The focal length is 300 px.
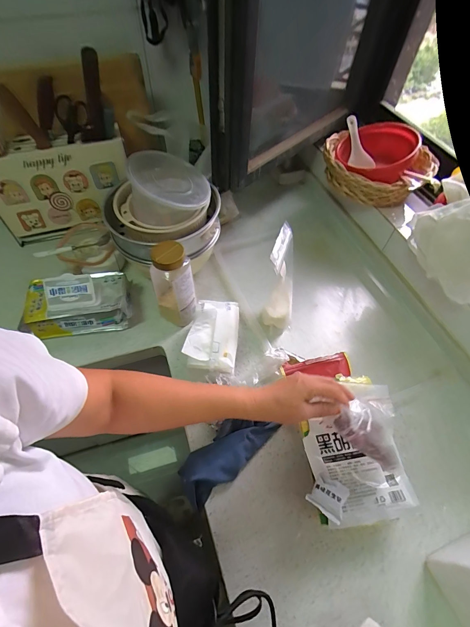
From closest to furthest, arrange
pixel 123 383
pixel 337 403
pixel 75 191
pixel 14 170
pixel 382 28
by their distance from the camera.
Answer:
pixel 123 383 → pixel 337 403 → pixel 14 170 → pixel 75 191 → pixel 382 28

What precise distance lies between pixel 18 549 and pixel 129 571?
0.10 m

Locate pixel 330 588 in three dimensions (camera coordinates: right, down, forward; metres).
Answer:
(0.143, 0.419, 0.424)

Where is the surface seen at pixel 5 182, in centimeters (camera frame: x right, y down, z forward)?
(-52.9, -29.5, 68.3)

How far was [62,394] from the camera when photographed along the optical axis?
233 mm

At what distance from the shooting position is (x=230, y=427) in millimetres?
527

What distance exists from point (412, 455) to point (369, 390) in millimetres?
160

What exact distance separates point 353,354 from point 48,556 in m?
0.65

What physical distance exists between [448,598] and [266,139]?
0.95 m

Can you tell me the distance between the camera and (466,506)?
0.50 m

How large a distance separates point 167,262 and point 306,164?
69.9 centimetres

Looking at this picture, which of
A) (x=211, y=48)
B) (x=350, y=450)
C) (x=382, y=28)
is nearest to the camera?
(x=350, y=450)

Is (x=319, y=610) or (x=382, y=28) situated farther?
(x=382, y=28)

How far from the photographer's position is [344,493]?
1.416ft

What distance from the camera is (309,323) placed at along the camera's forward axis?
0.71m

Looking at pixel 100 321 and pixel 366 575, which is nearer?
pixel 366 575

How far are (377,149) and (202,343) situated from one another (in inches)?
26.89

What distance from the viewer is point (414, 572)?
1.440ft

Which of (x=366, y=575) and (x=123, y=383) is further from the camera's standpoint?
(x=366, y=575)

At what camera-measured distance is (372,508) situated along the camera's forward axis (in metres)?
0.43

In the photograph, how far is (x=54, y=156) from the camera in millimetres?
672

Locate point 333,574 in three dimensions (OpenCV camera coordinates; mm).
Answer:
(150, 404, 434)

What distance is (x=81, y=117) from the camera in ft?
2.19
